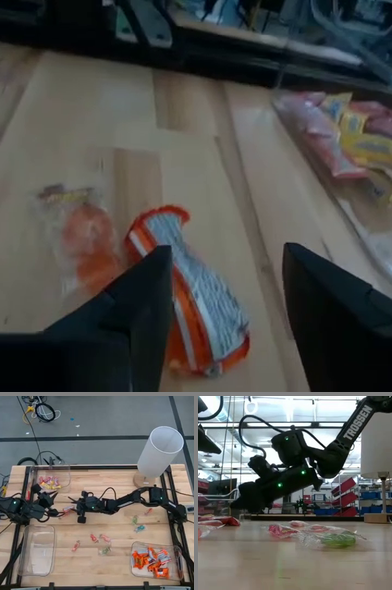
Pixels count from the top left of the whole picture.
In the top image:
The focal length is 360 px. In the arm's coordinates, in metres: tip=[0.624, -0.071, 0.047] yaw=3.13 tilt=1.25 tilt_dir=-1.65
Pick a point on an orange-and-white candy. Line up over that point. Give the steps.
Orange-and-white candy: pixel (188, 294)
Where the gripper would land: (196, 312)
Gap right in the picture ≈ -0.003 m
Gap up in the picture ≈ 0.006 m
Picture right, in the arm's axes = (cos(yaw), sin(yaw)) = (cos(3.13), sin(3.13)) = (-1.000, 0.012)
Picture up, in the arm's axes = (-sin(yaw), cos(yaw)) = (-0.012, -1.000)
Move = gap right × picture right + gap up × picture up = -0.003 × (-1.000, 0.012) + 0.006 × (-0.012, -1.000) = (0.003, -0.006) m
Goal = tip + move = (0.624, -0.071) + (0.003, -0.006) = (0.627, -0.077) m
Length of the move = √(0.003² + (-0.006)²) = 0.007 m
Lined up already (within 0.02 m)? 0.007 < 0.02, so yes
